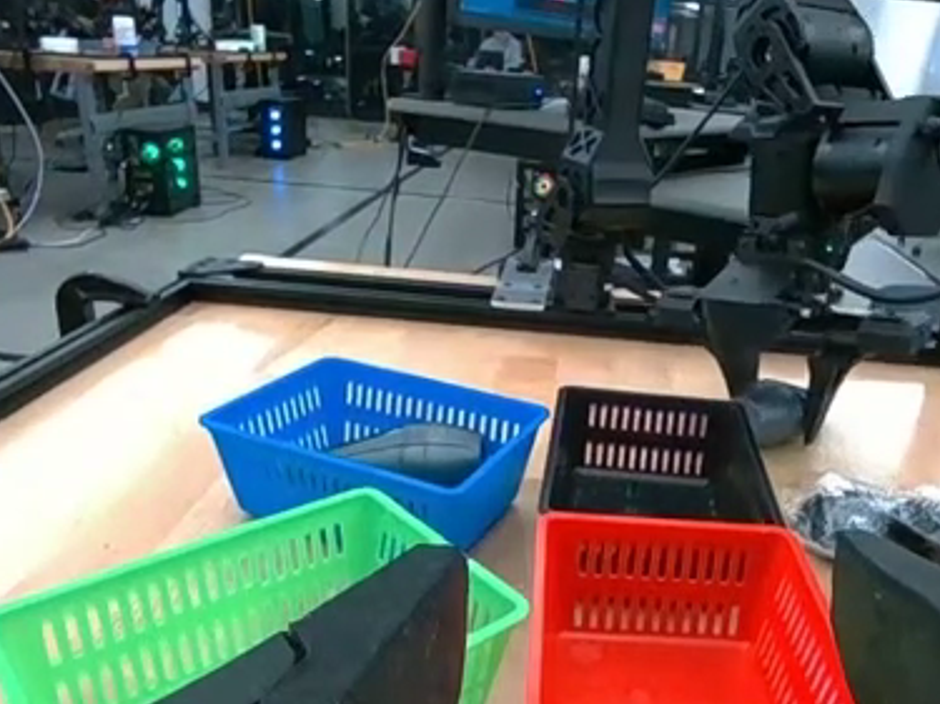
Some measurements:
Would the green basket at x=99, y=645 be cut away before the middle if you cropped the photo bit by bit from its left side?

yes

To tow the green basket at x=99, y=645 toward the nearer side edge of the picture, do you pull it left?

yes

